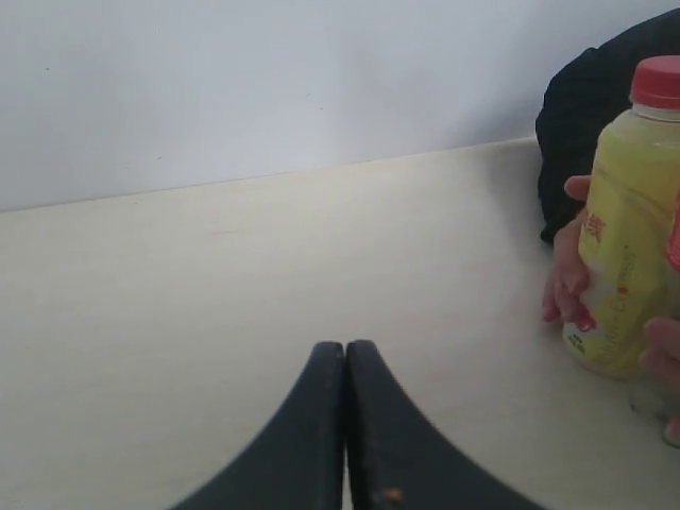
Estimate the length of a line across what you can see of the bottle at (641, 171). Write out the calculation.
Actual size ≈ 19.6 cm
Edge pixels: (606, 375), (661, 57)
Size in pixels = √((661 - 606)² + (375 - 57)²) = 323 px
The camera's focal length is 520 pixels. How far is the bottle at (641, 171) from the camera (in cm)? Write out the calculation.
Depth = focal length × actual size / size in pixels = 520 × 19.6 / 323 = 31.6 cm
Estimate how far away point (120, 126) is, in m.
0.63
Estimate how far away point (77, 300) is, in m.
0.48
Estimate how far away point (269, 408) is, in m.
0.35
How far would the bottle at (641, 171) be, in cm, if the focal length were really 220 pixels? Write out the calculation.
Depth = focal length × actual size / size in pixels = 220 × 19.6 / 323 = 13.3 cm
